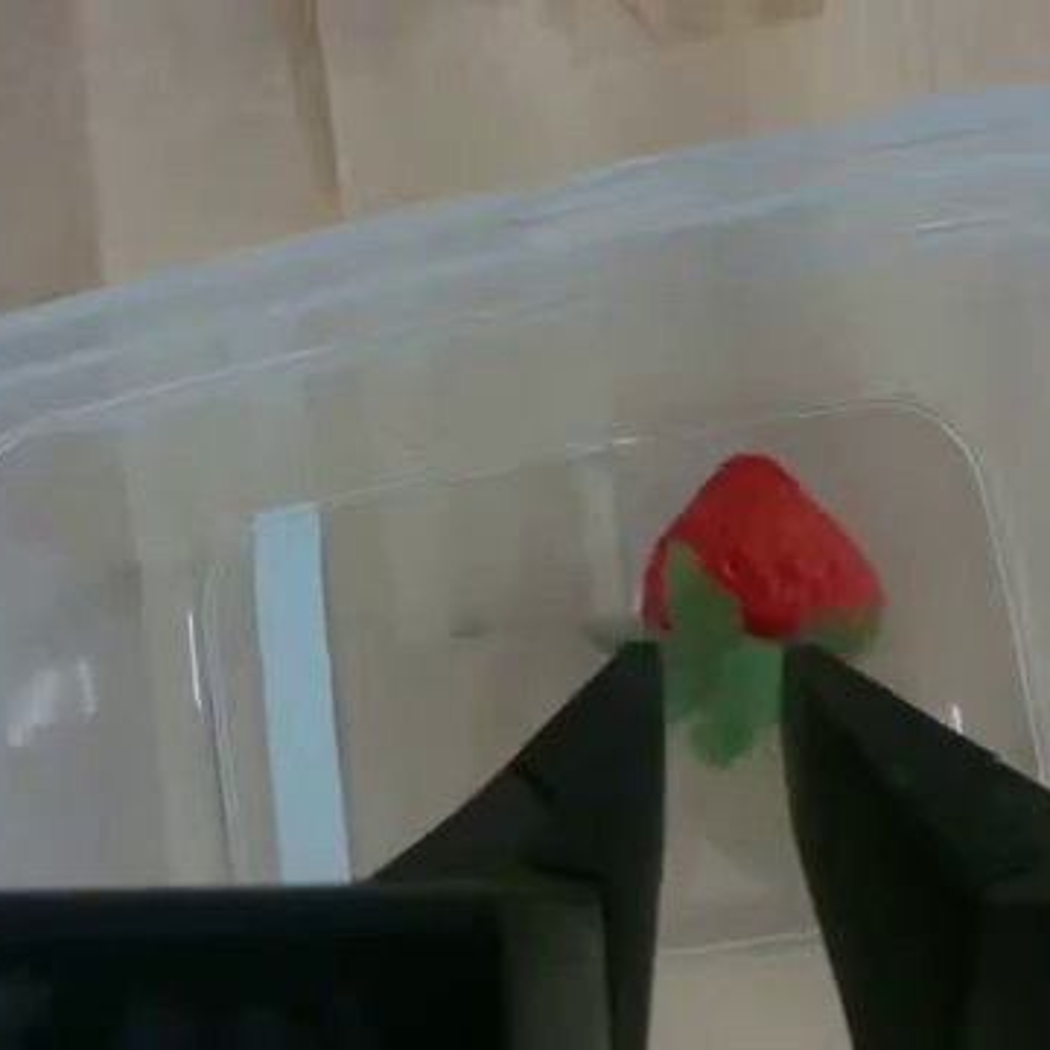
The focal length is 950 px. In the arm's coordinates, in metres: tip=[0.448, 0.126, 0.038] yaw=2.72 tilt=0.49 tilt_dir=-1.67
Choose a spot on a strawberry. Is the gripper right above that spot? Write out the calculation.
Strawberry: at (759, 570)
Going straight down, the gripper lands at: (754, 677)
Offset right in the picture ≈ 0.001 m
Offset up in the picture ≈ 0.013 m
Picture right, in the arm's axes = (cos(yaw), sin(yaw)) = (cos(2.72), sin(2.72)) = (-0.912, 0.409)
Picture up, in the arm's axes = (-sin(yaw), cos(yaw)) = (-0.409, -0.912)
Move = offset right * picture right + offset up * picture up = 0.001 * (-0.912, 0.409) + 0.013 * (-0.409, -0.912) = (-0.006, -0.011) m
Goal = tip + move = (0.448, 0.126) + (-0.006, -0.011) = (0.442, 0.115) m
Length of the move = sqrt((-0.006)^2 + (-0.011)^2) = 0.013 m
Lined up (within 0.02 m)? 0.013 < 0.02, so yes
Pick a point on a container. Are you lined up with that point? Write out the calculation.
Container: at (228, 514)
Going straight down, the gripper lands at: (754, 677)
Offset right in the picture ≈ -0.092 m
Offset up in the picture ≈ 0.025 m
Picture right, in the arm's axes = (cos(yaw), sin(yaw)) = (cos(2.72), sin(2.72)) = (-0.912, 0.409)
Picture up, in the arm's axes = (-sin(yaw), cos(yaw)) = (-0.409, -0.912)
Move = offset right * picture right + offset up * picture up = -0.092 * (-0.912, 0.409) + 0.025 * (-0.409, -0.912) = (0.074, -0.060) m
Goal = tip + move = (0.448, 0.126) + (0.074, -0.060) = (0.522, 0.066) m
Length of the move = sqrt(0.074^2 + (-0.060)^2) = 0.095 m
Lined up (within 0.02 m)? 0.095 >= 0.02, so no
